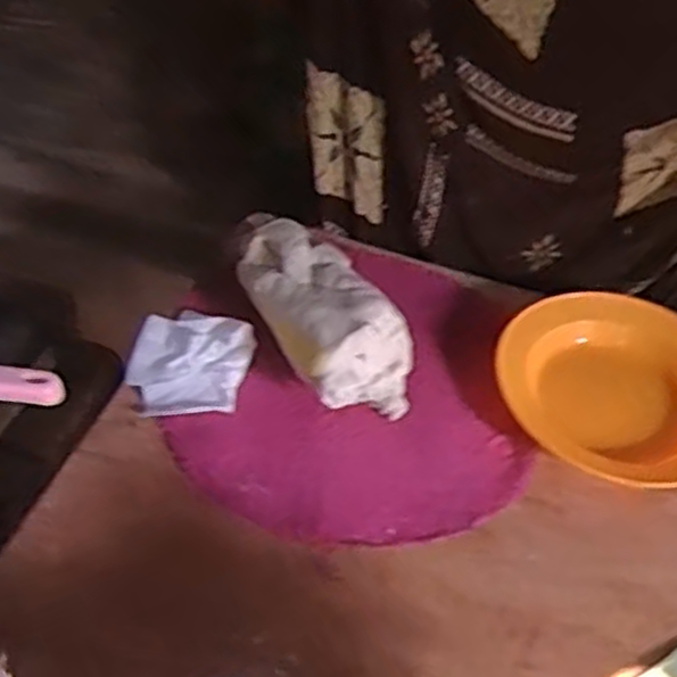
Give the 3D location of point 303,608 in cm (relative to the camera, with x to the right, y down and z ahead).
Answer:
(-2.6, 19.7, 62.2)

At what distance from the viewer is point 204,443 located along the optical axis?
28.03 inches

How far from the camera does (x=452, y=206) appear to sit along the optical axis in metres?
0.88

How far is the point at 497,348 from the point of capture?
80.3 centimetres

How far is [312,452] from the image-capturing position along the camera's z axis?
713 millimetres

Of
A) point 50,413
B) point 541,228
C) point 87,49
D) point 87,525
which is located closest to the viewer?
point 87,525

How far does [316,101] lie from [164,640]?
0.51 meters

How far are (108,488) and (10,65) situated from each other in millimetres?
712

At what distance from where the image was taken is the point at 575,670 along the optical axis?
615mm

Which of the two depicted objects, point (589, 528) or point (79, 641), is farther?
point (589, 528)

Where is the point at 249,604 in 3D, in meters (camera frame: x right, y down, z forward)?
(-0.065, 0.194, 0.620)

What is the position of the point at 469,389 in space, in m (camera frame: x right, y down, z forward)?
(0.120, 0.047, 0.779)

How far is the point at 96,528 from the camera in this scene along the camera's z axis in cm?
65.6

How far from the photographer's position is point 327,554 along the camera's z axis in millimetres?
656

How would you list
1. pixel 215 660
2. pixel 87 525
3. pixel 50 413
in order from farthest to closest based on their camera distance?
pixel 50 413 → pixel 87 525 → pixel 215 660

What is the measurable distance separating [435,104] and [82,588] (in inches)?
20.74

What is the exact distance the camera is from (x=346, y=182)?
903 millimetres

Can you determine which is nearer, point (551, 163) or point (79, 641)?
point (79, 641)

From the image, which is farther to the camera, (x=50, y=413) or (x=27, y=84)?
(x=27, y=84)

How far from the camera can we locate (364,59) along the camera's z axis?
820mm

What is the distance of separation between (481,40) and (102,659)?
593 millimetres

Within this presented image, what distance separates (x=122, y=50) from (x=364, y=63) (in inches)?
17.64

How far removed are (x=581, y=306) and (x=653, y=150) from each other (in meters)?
0.16
